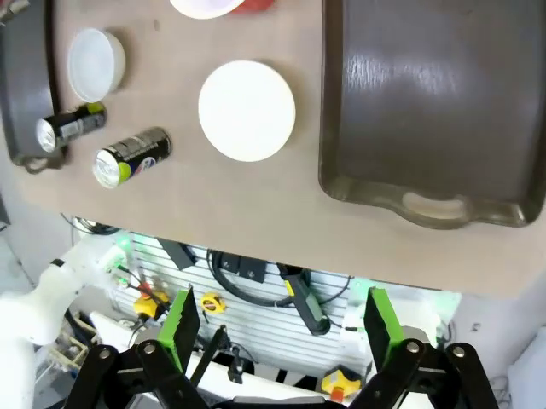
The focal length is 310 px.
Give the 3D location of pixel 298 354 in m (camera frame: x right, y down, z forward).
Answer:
(0.057, 0.392, 0.787)

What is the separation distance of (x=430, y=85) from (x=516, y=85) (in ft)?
0.351

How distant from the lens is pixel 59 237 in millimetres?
2474

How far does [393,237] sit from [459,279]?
126mm

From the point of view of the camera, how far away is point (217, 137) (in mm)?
347

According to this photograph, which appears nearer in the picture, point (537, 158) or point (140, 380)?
point (140, 380)

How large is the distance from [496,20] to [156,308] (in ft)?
3.133

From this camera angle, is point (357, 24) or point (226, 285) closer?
point (357, 24)

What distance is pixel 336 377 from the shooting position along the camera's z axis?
0.740m

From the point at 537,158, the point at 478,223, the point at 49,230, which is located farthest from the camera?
the point at 49,230

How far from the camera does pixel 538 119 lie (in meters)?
0.254

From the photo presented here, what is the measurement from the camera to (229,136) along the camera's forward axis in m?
0.342

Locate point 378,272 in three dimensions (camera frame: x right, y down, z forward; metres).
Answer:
(0.145, 0.088, 0.424)

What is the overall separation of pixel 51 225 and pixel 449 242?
3168 mm

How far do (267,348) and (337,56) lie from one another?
0.770 metres

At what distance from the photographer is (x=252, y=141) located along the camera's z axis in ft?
1.105

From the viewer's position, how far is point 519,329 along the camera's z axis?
1.340 metres

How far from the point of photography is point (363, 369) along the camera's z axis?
28.54 inches

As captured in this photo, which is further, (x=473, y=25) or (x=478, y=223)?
(x=478, y=223)

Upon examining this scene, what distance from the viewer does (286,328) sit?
0.752 m

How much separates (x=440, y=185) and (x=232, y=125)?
0.255 metres

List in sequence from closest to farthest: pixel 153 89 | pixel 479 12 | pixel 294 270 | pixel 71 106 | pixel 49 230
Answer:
pixel 479 12 → pixel 153 89 → pixel 71 106 → pixel 294 270 → pixel 49 230

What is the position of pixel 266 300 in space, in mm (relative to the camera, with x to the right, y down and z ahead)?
(-26, 216, 727)
